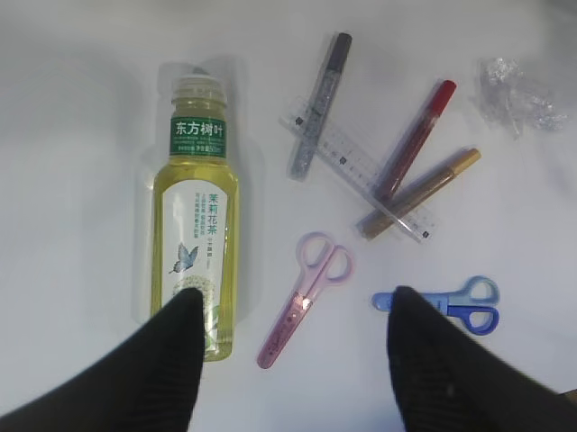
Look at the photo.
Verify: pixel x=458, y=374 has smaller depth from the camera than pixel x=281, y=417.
yes
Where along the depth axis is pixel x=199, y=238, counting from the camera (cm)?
30.4 cm
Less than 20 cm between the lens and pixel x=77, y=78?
no
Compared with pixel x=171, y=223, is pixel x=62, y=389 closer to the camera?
yes
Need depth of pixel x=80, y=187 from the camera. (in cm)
34.8 cm
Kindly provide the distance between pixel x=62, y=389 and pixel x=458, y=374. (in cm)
6.6 cm
